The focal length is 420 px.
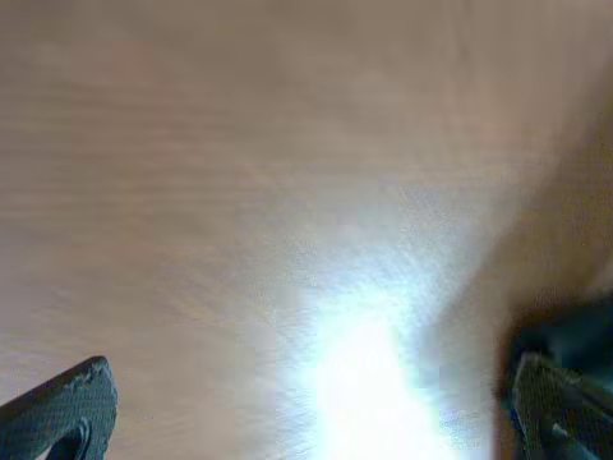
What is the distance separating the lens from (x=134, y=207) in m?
0.166

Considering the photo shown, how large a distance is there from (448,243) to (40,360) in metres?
0.203

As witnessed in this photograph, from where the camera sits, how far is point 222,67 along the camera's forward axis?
6.60 inches

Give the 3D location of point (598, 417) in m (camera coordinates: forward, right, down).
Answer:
(0.066, 0.048, 0.031)

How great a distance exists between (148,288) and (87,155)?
58mm

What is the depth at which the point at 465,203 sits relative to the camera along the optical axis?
23.2cm

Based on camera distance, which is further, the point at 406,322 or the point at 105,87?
the point at 406,322

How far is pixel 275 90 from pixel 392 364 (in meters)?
0.162

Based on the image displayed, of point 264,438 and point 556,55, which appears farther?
point 556,55

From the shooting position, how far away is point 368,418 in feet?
0.782

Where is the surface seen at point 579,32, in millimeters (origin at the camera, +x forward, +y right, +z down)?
(238, 161, -117)

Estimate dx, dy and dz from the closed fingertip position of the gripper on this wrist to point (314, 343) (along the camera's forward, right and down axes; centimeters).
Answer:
(11.8, 0.3, 2.4)

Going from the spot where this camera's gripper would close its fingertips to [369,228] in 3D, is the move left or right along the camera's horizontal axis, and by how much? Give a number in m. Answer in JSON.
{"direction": "right", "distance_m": 0.030}

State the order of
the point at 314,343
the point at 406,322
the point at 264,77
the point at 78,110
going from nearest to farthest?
1. the point at 78,110
2. the point at 264,77
3. the point at 314,343
4. the point at 406,322

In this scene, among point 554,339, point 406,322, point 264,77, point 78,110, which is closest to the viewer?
point 78,110

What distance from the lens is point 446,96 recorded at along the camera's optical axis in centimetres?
21.2

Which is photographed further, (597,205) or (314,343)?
(597,205)

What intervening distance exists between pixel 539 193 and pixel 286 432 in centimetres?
20.6

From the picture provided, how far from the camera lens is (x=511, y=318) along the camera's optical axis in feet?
0.880

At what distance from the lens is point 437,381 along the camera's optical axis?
9.97 inches

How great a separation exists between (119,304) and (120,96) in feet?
0.271

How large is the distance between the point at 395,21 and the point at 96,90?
133mm

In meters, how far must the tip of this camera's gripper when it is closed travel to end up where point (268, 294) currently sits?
0.103

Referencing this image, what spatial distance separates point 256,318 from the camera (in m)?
0.197

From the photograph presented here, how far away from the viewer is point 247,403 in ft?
0.672

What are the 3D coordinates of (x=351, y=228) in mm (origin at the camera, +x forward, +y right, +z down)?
(207, 23, -1)

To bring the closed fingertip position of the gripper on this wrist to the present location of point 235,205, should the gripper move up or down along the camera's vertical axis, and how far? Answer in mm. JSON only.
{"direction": "up", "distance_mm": 45}
